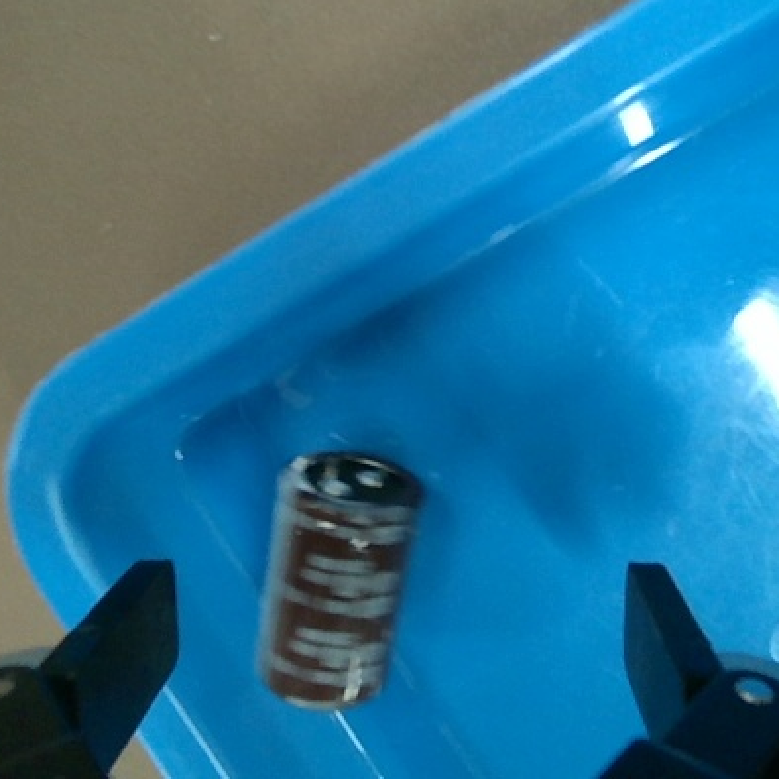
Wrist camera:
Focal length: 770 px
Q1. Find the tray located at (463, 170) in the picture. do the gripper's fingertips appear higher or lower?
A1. lower

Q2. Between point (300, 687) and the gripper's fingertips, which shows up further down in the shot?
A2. point (300, 687)

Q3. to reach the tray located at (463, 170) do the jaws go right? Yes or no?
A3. yes

